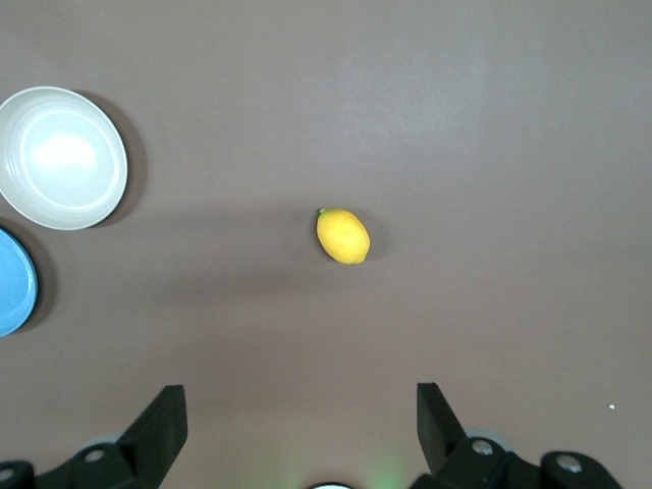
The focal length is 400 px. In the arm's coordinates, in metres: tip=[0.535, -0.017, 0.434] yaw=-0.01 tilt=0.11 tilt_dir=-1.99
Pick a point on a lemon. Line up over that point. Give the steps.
Lemon: pixel (342, 234)
Going straight down, the gripper lands at: (329, 230)
Error right in the image ~ 0.018 m
Error up in the image ~ -0.005 m
Image right, in the arm's axes = (cos(yaw), sin(yaw)) = (cos(-0.01), sin(-0.01)) = (1.000, -0.010)
Image up, in the arm's axes = (-sin(yaw), cos(yaw)) = (0.010, 1.000)
Move = error right * image right + error up * image up = 0.018 * (1.000, -0.010) + (-0.005) * (0.010, 1.000) = (0.018, -0.005) m
New position = tip + move = (0.535, -0.017) + (0.018, -0.005) = (0.553, -0.022) m
Distance to move = sqrt(0.018**2 + (-0.005)**2) = 0.019 m
Lined up before moving (within 0.02 m)? 0.019 < 0.02, so yes
